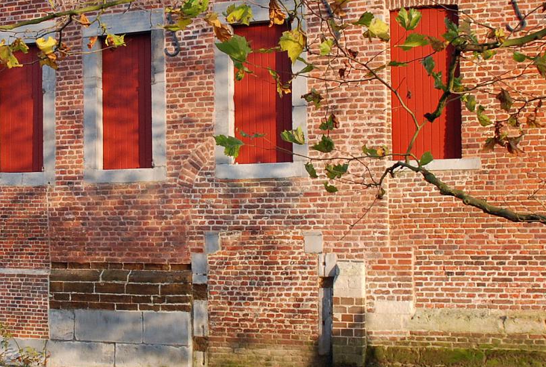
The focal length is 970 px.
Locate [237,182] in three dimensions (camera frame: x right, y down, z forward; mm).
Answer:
(-414, -16, 11126)

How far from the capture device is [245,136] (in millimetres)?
10615

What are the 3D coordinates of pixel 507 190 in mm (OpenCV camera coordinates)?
(2369, 69, 10460)

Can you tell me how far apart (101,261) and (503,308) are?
14.9 feet

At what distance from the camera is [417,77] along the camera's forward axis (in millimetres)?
10931

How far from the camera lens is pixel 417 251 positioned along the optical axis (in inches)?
422

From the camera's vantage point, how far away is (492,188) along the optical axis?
10509 mm

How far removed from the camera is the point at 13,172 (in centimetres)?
1220

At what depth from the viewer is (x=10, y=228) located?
474 inches

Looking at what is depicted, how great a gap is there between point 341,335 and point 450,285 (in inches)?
49.2

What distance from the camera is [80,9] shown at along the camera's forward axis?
428 centimetres

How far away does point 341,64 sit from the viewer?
1073 centimetres

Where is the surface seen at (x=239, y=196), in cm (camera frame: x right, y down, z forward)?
(-39, 15, 1112)

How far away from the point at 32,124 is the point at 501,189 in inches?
226

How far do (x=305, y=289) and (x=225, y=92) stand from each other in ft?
7.82

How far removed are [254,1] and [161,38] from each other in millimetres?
1212

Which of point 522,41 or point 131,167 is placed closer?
point 522,41

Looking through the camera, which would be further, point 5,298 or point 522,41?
point 5,298

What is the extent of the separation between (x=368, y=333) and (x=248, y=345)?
4.39 ft

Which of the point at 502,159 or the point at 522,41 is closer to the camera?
the point at 522,41

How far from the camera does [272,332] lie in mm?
10950
